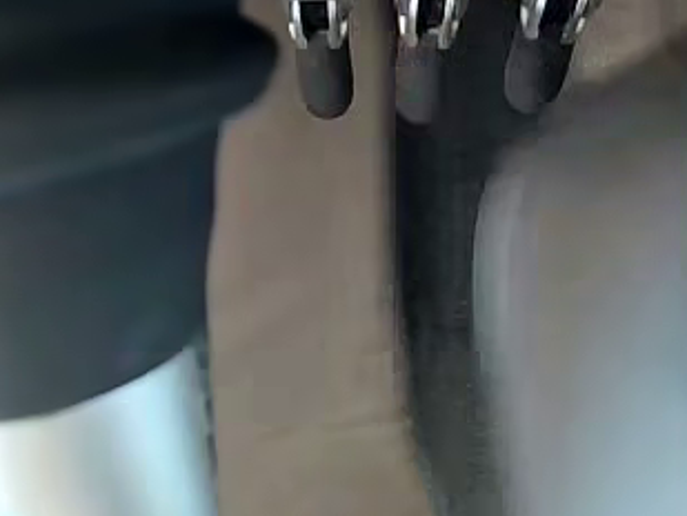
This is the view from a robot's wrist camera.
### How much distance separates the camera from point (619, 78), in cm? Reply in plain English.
Around 12.9 cm.

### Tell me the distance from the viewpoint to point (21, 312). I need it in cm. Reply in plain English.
It's 6.3 cm away.

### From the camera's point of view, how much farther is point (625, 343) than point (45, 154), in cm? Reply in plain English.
Approximately 6.0 cm.

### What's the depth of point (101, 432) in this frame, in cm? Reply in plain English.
7.2 cm.

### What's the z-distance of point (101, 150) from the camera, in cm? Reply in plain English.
About 5.8 cm.

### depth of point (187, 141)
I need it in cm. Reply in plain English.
The depth is 6.5 cm.

